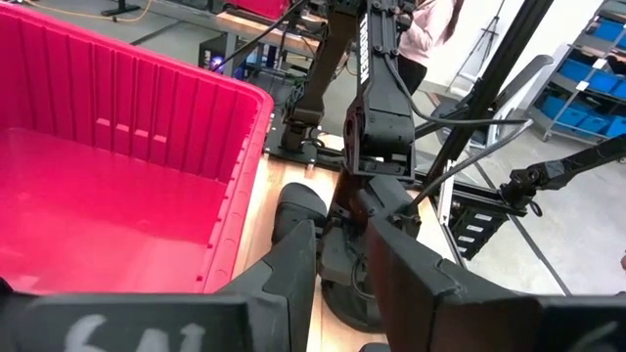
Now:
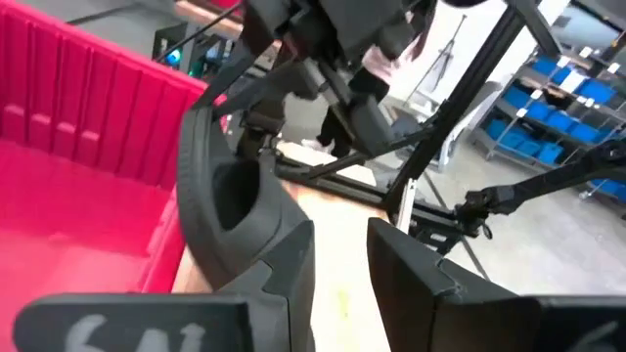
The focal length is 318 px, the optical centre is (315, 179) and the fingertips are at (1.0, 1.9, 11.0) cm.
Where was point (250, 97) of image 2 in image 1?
[292, 95]
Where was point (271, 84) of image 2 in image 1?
[311, 80]
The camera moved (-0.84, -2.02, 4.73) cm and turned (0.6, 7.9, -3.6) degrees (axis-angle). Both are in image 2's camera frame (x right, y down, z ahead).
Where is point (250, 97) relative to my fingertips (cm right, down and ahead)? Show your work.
Same point in image 1: (292, 95)
Lens distortion: small
With the camera's turn undone = (292, 95) rotated by (-0.6, -7.9, 3.6) degrees = (253, 94)
Shift in x = 253 - 250 = 3 px, too small to triangulate
Estimated depth ~ 21.2 cm
Right of the camera = (x - centre x) * depth / focal length = (250 - 315) * 21.2 / 318 = -4.3 cm
Down from the camera = (y - centre y) * depth / focal length = (97 - 179) * 21.2 / 318 = -5.5 cm
Offset = (right, down, depth) - fingertips = (-4.3, -5.5, 21.2) - (1.0, 1.9, 11.0) = (-5.3, -7.4, 10.2) cm
Would the fingertips close on that exact spot? no
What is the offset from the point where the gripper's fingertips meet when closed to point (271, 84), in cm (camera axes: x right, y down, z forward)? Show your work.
Same point in image 1: (311, 80)
Lens distortion: small
With the camera's turn undone = (311, 80) rotated by (-0.6, -7.9, 3.6) degrees = (273, 81)
Shift in y = 81 - 84 = -3 px, too small to triangulate
Estimated depth ~ 20.7 cm
Right of the camera = (x - centre x) * depth / focal length = (271 - 315) * 20.7 / 318 = -2.9 cm
Down from the camera = (y - centre y) * depth / focal length = (84 - 179) * 20.7 / 318 = -6.2 cm
Offset = (right, down, depth) - fingertips = (-2.9, -6.2, 20.7) - (1.0, 1.9, 11.0) = (-3.9, -8.1, 9.7) cm
Would the fingertips close on that exact spot? no
